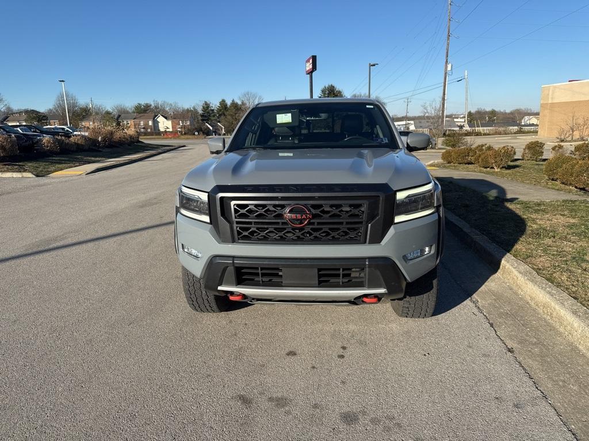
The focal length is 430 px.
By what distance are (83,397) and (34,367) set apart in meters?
0.61

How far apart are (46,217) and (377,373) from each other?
7.09 m

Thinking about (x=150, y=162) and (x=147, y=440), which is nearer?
(x=147, y=440)

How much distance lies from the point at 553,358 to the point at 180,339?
106 inches

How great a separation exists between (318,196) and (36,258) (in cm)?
425

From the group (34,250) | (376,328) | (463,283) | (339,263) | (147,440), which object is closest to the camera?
(147,440)

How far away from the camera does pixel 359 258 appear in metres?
2.81

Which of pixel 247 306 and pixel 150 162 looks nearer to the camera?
pixel 247 306

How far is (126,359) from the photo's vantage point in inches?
119

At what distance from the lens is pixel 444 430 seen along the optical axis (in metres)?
2.29

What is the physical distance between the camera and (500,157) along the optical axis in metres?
11.7

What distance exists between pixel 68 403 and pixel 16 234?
16.4ft

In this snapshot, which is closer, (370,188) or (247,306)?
(370,188)

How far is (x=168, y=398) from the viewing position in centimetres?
259

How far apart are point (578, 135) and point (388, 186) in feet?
137

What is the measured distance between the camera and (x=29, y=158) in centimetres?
1805

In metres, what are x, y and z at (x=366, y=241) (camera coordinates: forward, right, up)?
(2.84, 0.48, -0.14)

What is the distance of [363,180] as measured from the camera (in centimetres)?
289

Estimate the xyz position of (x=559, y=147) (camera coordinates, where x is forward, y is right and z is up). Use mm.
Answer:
(14500, 9036, 2496)

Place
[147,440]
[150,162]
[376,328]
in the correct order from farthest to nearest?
[150,162]
[376,328]
[147,440]

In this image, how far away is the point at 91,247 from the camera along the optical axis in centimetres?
573

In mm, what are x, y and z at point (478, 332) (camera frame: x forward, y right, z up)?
(3330, 1437, -879)

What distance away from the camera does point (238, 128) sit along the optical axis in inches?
183
